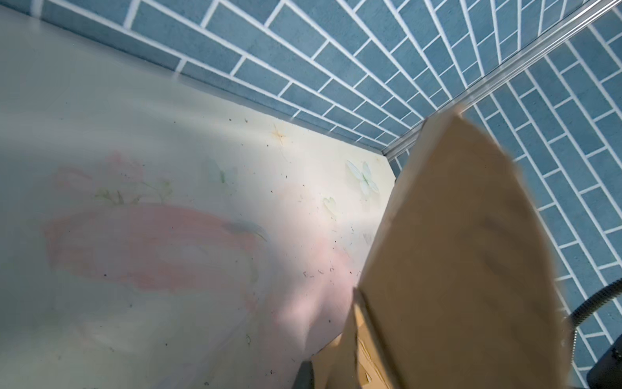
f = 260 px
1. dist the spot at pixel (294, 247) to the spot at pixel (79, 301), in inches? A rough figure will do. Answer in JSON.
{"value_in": 8}
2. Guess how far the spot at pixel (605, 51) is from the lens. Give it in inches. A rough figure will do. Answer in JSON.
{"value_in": 22}
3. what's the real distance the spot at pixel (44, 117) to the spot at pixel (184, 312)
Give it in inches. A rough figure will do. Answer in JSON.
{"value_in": 7}
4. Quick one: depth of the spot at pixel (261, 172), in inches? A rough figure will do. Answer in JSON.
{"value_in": 14}
